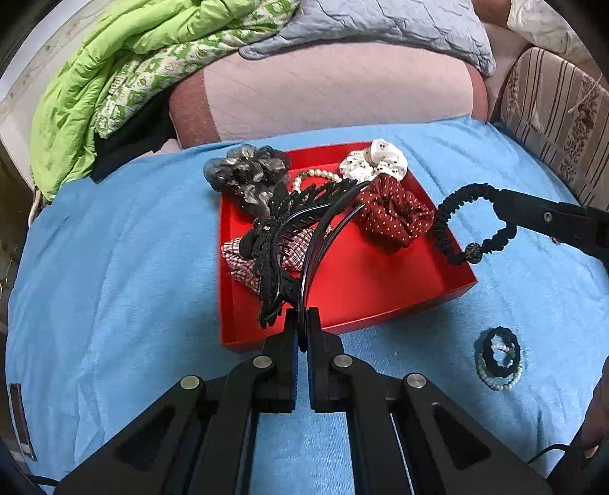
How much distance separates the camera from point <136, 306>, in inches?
The camera is 8.5 in from point <136, 306>.
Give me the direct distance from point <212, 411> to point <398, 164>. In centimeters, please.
About 29.0 cm apart.
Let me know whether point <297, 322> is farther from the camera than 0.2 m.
No
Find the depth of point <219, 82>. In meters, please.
Estimated at 0.329 m.
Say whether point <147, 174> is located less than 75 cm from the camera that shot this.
Yes
